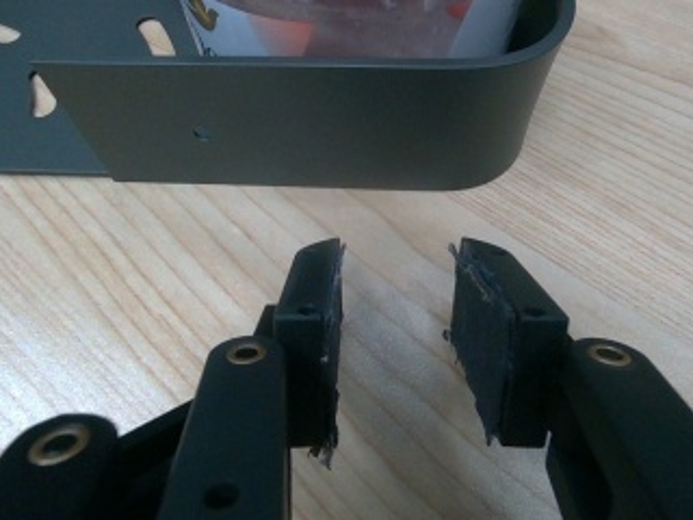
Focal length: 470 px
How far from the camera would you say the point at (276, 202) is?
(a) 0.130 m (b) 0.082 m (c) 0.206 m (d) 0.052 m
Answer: (a)
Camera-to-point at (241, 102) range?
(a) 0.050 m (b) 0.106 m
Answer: (b)
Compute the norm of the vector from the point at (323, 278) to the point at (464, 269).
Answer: 0.027 m
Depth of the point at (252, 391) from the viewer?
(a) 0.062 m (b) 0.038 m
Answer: (a)
